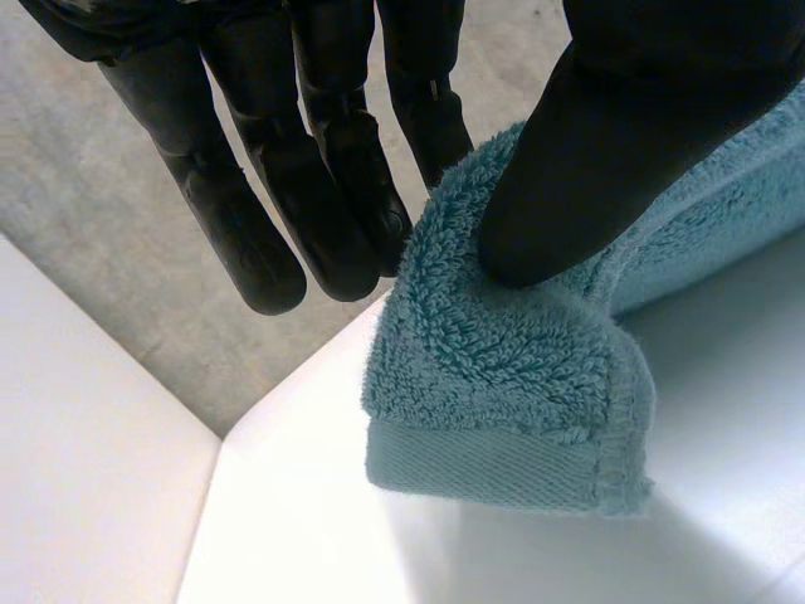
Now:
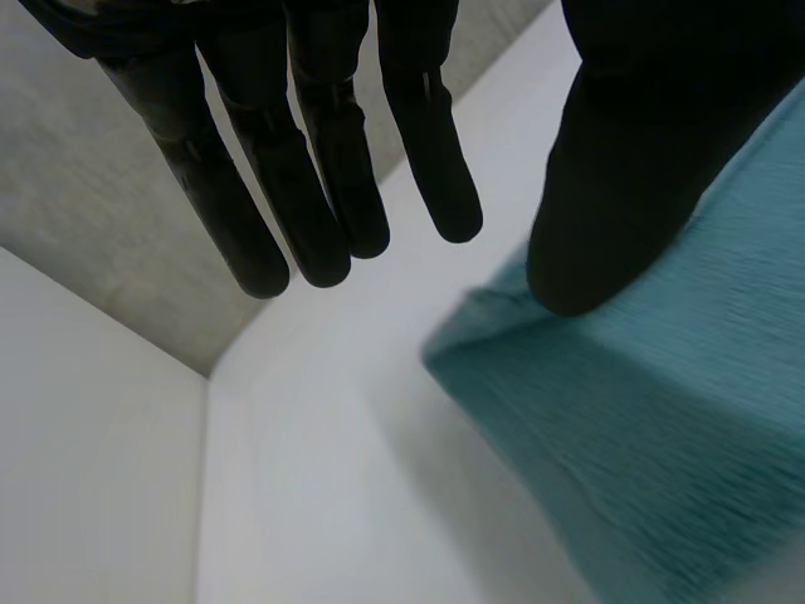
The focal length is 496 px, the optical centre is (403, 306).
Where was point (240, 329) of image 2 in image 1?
[260, 395]
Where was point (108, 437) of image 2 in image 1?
[118, 476]
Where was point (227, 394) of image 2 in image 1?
[235, 454]
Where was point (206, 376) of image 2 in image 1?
[221, 438]
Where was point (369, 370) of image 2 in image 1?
[364, 439]
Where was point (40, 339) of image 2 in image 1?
[80, 378]
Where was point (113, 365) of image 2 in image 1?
[137, 412]
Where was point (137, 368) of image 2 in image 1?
[158, 418]
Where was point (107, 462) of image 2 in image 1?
[111, 499]
